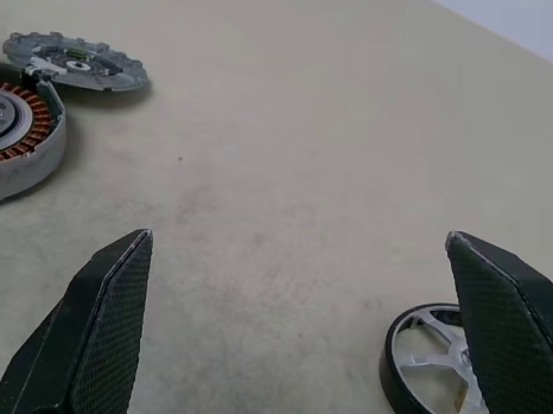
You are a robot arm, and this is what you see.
Question: Depth-wise, which is further back, the spot at (131,337) or the spot at (80,174)?
Answer: The spot at (80,174).

Question: Is it the case that the spot at (45,133) is closer to the camera than the spot at (128,126)?
Answer: Yes.

Question: What depth would a depth sensor at the camera report for the spot at (65,201)?
Answer: Approx. 9.1 inches.

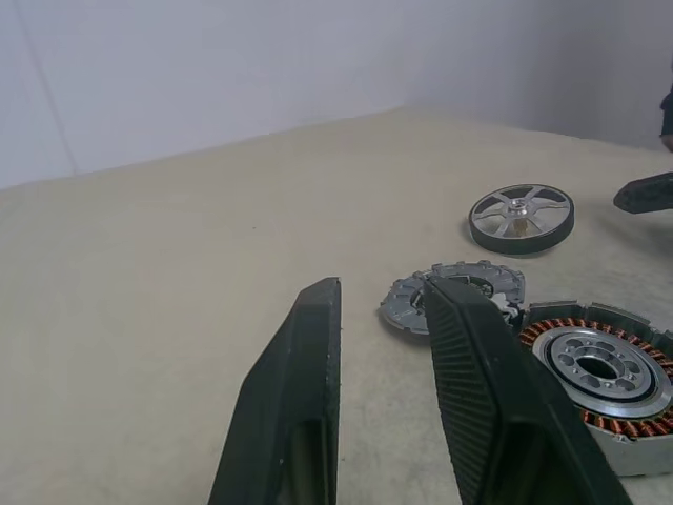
Question: Depth-wise, which is further back, the spot at (423,73) or the spot at (141,335)?
Answer: The spot at (423,73).

Question: Is it the case that the spot at (353,366) is closer to the camera than the spot at (549,287)?
Answer: Yes.

Question: What depth would a depth sensor at the camera report for the spot at (530,310)?
Answer: Approx. 8.2 inches.

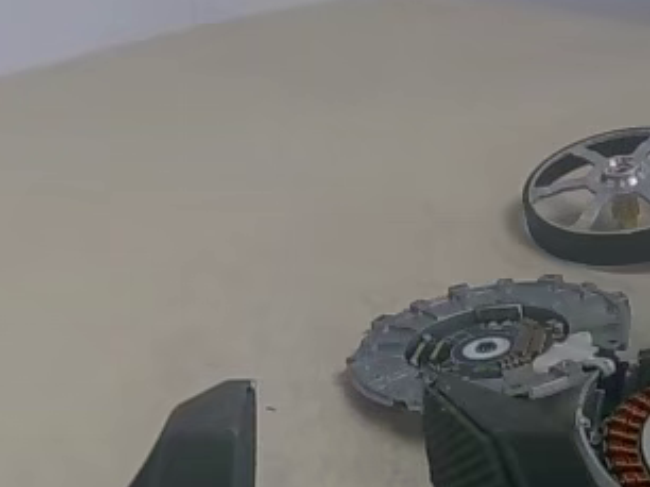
Question: Depth-wise, which is further back, the spot at (434,392) or the spot at (211,264)?
Answer: The spot at (211,264).

Question: Is it the case that the spot at (568,339) is closer to the camera than the spot at (304,237)?
Answer: Yes.

Question: What depth would a depth sensor at the camera report for the spot at (453,181)?
Answer: Approx. 16.1 inches.

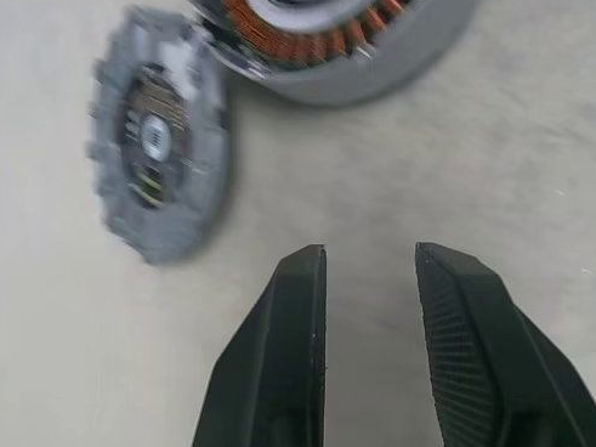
Question: Depth-wise, which is further back, the spot at (259,49) or the spot at (148,293)?
Answer: The spot at (148,293).

Question: Is it the case that the spot at (557,24) is closer to the camera than the spot at (157,143)?
Answer: Yes.

Question: What depth would a depth sensor at the camera report for the spot at (540,43)?
Answer: Approx. 4.4 inches.

